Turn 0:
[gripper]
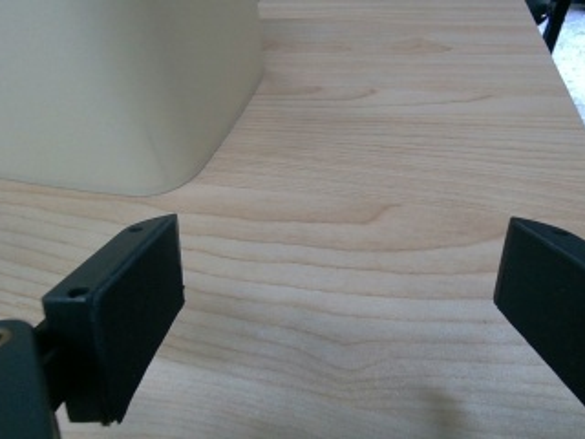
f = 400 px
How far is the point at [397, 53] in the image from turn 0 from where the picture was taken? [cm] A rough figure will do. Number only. 27
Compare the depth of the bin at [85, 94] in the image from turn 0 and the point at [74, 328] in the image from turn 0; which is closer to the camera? point at [74, 328] in the image from turn 0
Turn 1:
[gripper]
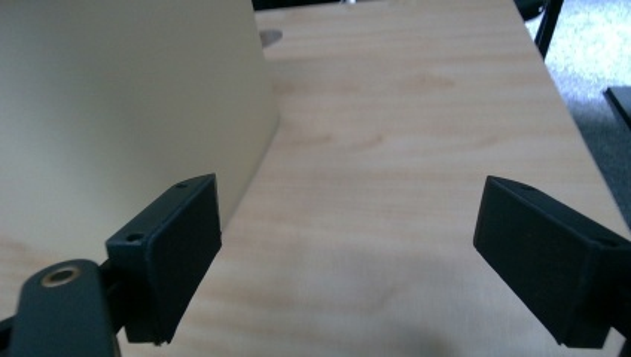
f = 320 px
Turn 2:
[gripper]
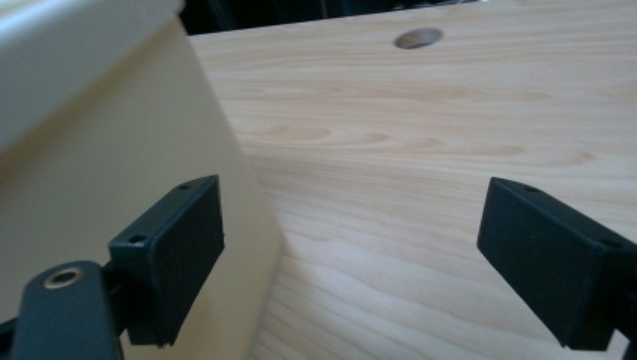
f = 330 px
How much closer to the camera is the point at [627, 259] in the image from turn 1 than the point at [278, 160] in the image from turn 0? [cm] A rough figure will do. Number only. 14
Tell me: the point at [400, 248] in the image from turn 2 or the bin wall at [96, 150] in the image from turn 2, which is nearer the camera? bin wall at [96, 150] in the image from turn 2
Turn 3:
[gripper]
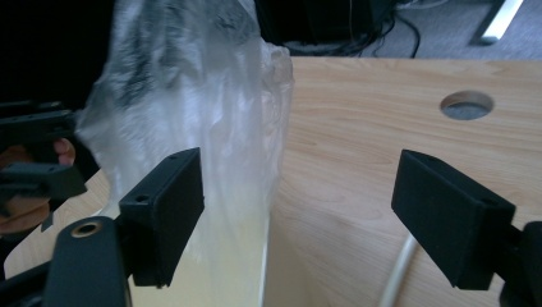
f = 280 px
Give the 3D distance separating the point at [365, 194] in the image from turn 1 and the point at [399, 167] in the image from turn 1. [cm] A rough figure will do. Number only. 3
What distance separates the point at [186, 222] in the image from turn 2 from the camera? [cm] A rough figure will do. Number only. 8
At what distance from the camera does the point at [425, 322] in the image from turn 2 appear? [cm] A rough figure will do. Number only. 14
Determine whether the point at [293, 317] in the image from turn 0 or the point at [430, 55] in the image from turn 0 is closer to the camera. point at [293, 317] in the image from turn 0
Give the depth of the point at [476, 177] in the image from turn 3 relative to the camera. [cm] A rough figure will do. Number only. 25
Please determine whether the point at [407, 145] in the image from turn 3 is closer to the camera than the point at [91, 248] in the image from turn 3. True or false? false
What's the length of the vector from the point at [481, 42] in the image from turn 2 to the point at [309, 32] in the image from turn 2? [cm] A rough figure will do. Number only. 24
